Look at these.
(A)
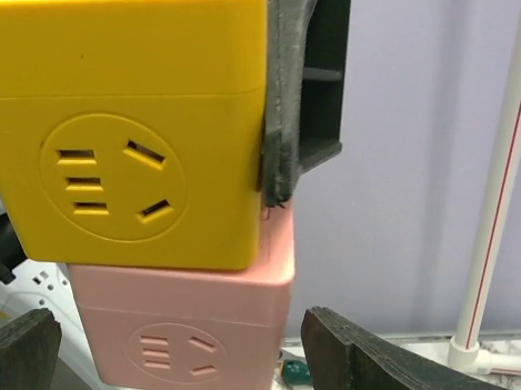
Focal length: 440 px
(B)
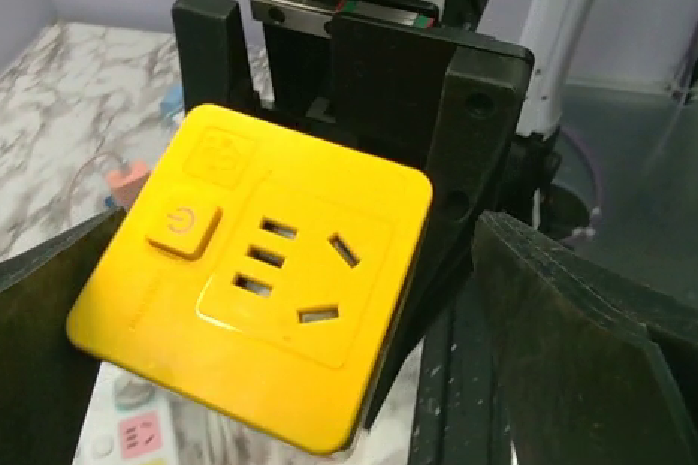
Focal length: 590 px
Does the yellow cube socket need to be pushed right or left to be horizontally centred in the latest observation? Right.
